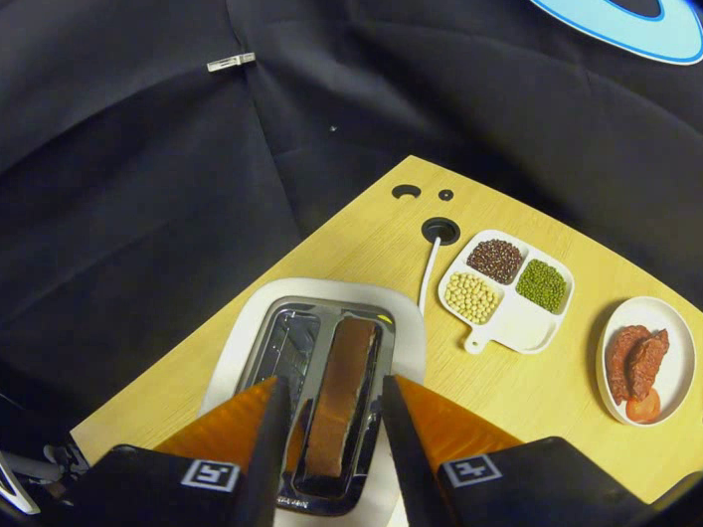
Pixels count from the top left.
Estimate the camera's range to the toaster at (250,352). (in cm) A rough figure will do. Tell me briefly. From the viewpoint of this photo, the toaster at (250,352) is 19 centimetres away.
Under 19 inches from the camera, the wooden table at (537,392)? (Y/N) Y.
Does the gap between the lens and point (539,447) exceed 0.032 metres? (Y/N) Y.
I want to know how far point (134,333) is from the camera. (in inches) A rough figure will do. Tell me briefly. Point (134,333) is at a depth of 29 inches.
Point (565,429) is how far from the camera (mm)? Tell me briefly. Seen from the camera, point (565,429) lies at a depth of 256 millimetres.
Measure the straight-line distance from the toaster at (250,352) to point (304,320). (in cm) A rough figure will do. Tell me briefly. The 3D distance between the toaster at (250,352) and point (304,320) comes to 4 centimetres.
